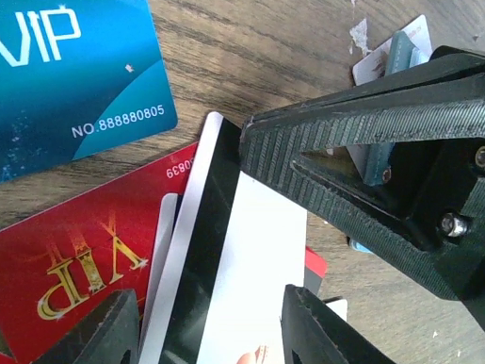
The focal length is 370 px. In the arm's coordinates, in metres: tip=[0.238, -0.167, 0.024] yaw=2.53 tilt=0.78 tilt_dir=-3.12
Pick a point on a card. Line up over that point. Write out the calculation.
Card: pixel (236, 250)
Where the gripper would land: (179, 296)
Gap right in the picture ≈ 0.022 m
Gap up in the picture ≈ 0.011 m
Picture right, in the arm's axes = (cos(yaw), sin(yaw)) = (cos(2.53), sin(2.53)) = (-0.819, 0.574)
Picture up, in the arm's axes = (-sin(yaw), cos(yaw)) = (-0.574, -0.819)
Move = gap right · picture right + gap up · picture up = 0.022 · (-0.819, 0.574) + 0.011 · (-0.574, -0.819) = (-0.024, 0.004) m
Goal = tip + move = (0.238, -0.167) + (-0.024, 0.004) = (0.214, -0.163) m
Distance to move = √((-0.024)² + 0.004²) = 0.024 m
Already lined up (within 0.02 m)? 0.024 ≥ 0.02, so no
